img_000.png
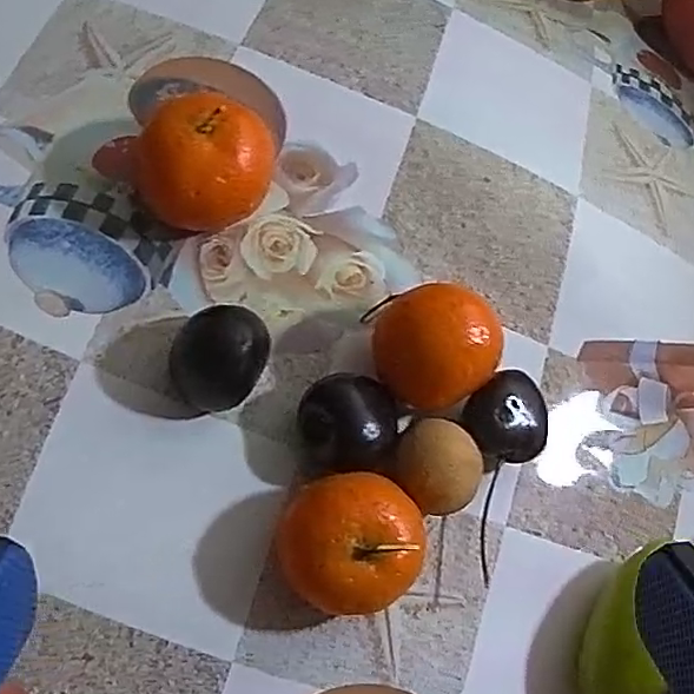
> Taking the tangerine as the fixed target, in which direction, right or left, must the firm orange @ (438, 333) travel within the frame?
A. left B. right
A
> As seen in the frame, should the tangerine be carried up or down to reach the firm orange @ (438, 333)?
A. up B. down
B
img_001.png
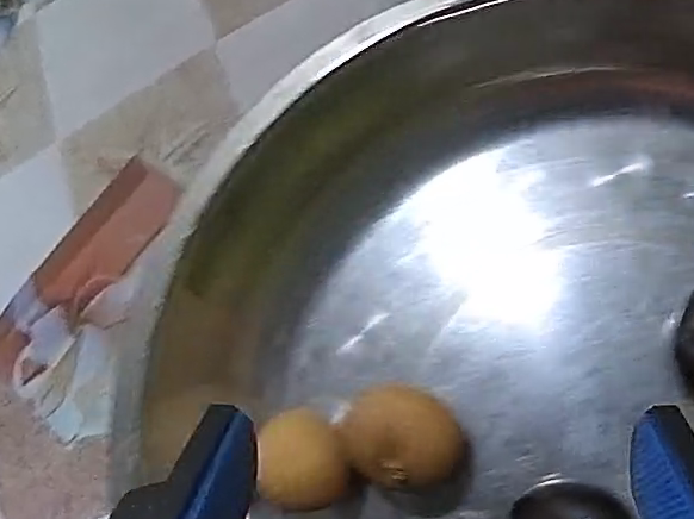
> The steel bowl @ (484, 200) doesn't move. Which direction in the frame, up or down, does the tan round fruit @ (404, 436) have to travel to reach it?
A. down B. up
B
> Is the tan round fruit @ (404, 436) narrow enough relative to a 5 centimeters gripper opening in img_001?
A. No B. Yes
B
